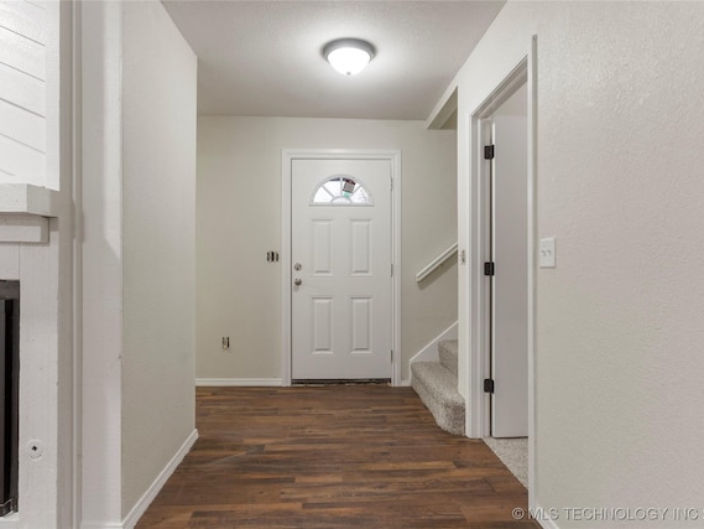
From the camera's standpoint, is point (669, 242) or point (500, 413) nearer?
point (669, 242)

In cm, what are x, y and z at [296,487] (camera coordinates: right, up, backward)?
(-26, -105, -191)

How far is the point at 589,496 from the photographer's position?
4.46 feet

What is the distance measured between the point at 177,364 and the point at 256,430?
74cm

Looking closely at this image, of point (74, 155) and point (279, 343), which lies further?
point (279, 343)

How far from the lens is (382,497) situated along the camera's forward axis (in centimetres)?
184

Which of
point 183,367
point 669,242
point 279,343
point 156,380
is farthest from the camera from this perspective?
point 279,343

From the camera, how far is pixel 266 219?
354 centimetres

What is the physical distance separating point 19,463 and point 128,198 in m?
1.02

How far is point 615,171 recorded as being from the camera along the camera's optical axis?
122cm

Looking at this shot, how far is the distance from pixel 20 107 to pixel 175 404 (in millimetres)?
1474

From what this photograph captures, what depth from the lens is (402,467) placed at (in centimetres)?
211

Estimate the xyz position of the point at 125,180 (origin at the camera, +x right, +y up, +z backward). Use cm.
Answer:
(-88, 33, -157)

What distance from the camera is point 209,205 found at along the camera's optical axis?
350 centimetres

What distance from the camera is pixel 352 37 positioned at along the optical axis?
7.49 feet

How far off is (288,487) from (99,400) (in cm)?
93

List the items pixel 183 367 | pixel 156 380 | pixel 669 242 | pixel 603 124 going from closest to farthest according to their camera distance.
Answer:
pixel 669 242 → pixel 603 124 → pixel 156 380 → pixel 183 367

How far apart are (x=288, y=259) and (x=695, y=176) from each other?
2.91 meters

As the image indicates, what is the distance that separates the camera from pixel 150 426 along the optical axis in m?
1.80

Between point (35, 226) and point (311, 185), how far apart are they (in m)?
2.35

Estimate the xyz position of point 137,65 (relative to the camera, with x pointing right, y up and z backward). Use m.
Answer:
(-0.89, 0.82, -1.67)

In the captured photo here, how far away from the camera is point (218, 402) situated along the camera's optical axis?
123 inches
